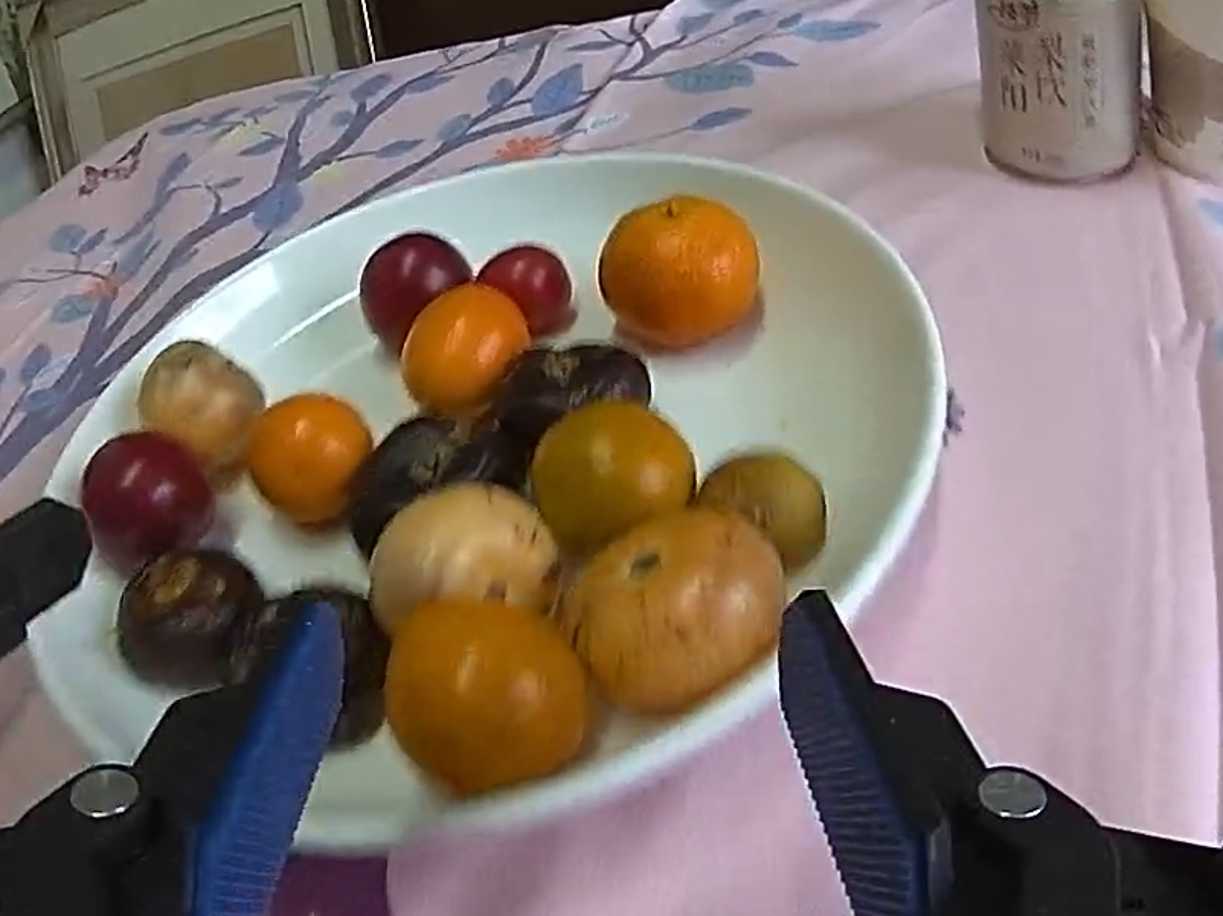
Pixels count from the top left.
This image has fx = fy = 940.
Does the right side of the frame lie nearer to the white oval dish at x=842, y=375 than the left side does?
Answer:
Yes.
Tapping the white oval dish at x=842, y=375 on its right edge sends it which way, away from the centre or toward the centre of the image?
Answer:
Toward the centre.
